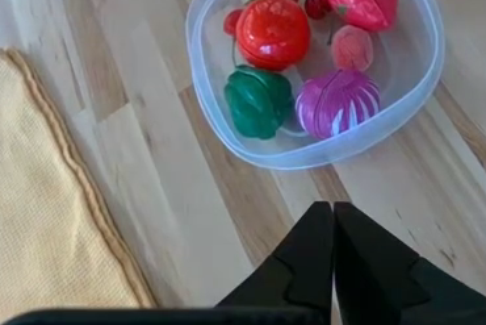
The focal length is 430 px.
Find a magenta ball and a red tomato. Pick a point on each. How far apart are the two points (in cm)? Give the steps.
Magenta ball: pixel (339, 95), depth ≈ 26.9 cm
Red tomato: pixel (272, 29), depth ≈ 28.4 cm
Offset in the image plane ≈ 6.3 cm
Depth offset = 28.4 − 26.9 = 1.5 cm
Distance = √(offset in the image plane² + depth offset²) = √(6.3² + 1.5²) = 6.5 cm
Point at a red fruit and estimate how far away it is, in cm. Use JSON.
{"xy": [318, 7], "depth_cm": 31.1}
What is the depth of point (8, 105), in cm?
37.2
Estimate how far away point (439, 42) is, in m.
0.281
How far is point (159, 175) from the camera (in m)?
0.321
